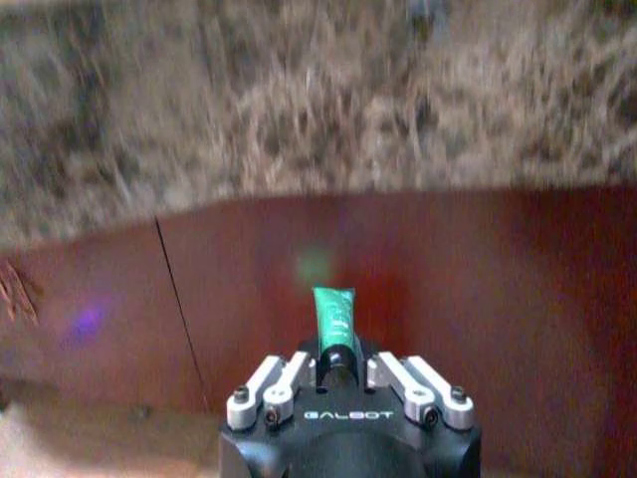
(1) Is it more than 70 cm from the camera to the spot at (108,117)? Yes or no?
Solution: No
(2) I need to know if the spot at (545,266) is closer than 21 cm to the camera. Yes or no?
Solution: No
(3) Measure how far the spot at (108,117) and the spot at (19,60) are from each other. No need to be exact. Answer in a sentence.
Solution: That's roughly 8 cm.
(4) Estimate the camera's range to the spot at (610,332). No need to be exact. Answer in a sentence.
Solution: It's about 40 cm away.
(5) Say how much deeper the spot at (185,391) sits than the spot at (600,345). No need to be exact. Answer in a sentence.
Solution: My estimate is 26 cm.
